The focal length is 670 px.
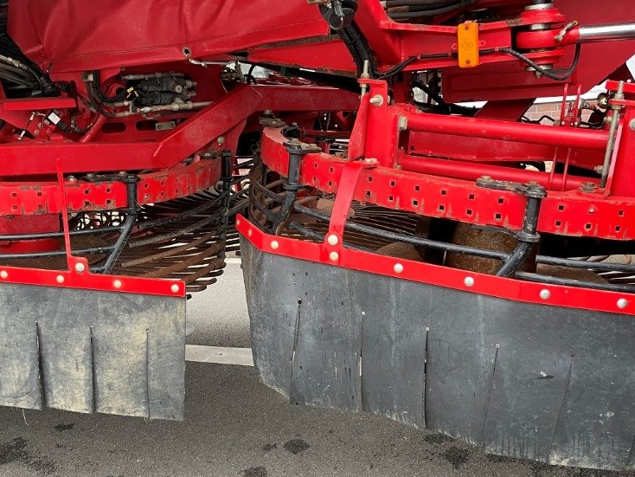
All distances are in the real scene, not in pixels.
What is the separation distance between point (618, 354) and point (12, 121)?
2.38 m

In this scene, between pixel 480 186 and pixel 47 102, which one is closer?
pixel 480 186

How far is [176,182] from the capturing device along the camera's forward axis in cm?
236

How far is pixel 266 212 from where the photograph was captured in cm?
228

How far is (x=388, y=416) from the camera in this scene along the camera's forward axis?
1856 millimetres

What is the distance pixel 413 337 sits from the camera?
1733mm

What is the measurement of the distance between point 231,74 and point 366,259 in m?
1.72

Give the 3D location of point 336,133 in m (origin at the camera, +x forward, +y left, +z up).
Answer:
(3.54, -0.10, 0.55)

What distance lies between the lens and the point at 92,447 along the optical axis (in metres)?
2.52

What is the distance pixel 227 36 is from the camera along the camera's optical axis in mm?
2372

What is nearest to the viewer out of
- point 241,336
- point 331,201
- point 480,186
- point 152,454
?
point 480,186

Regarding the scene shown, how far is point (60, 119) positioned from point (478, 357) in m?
2.04

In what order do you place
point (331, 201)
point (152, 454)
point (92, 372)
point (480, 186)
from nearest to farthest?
1. point (480, 186)
2. point (92, 372)
3. point (152, 454)
4. point (331, 201)

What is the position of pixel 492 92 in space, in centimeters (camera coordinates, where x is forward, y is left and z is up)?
(233, -60, 51)

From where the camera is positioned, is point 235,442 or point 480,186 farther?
point 235,442

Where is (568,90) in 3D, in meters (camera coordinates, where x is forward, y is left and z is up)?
(2.33, -0.86, 0.51)

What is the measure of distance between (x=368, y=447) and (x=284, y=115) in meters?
1.81

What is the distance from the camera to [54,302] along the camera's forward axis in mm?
1994

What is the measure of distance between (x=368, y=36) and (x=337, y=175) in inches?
18.0

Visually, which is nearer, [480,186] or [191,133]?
[480,186]

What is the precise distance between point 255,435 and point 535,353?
136 centimetres

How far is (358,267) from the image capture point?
176 centimetres

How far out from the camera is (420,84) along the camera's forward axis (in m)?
3.00
